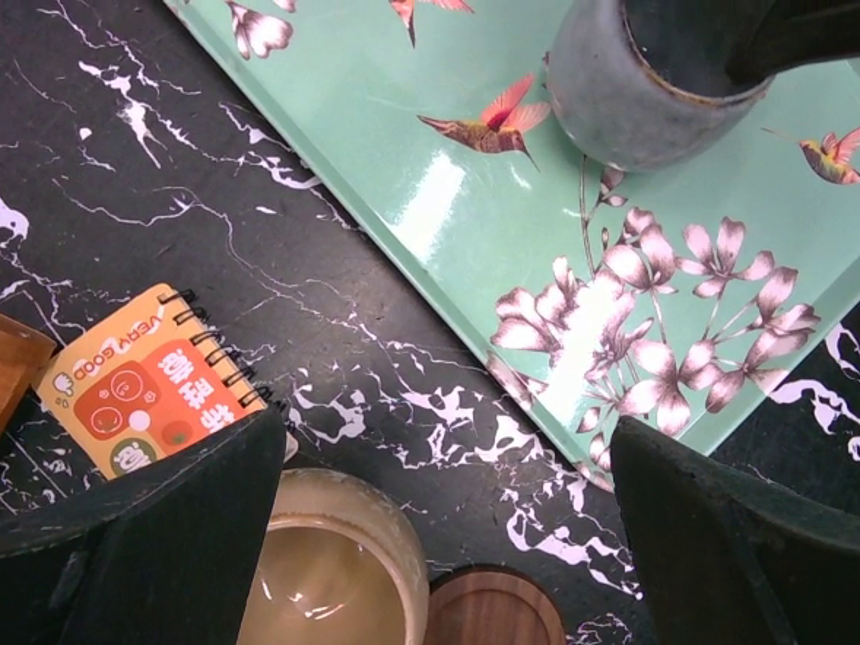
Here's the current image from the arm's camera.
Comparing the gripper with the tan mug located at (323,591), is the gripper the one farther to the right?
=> Yes
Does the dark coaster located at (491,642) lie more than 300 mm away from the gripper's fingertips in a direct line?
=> No
